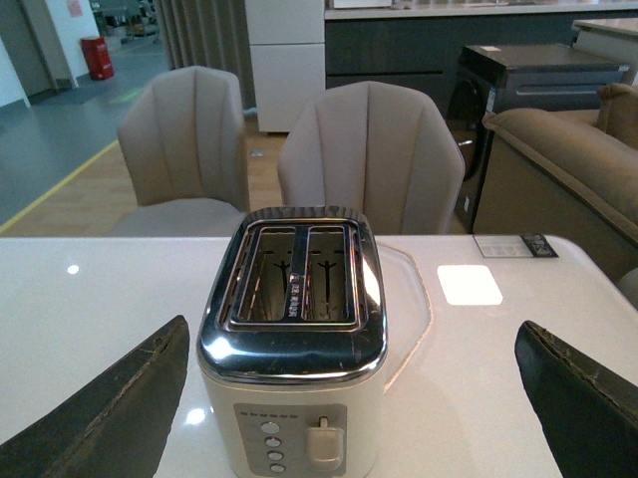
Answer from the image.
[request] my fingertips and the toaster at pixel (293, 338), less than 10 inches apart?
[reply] Yes.
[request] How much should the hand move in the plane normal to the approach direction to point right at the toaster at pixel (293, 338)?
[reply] Left: 1.1 inches; down: 5.4 inches.
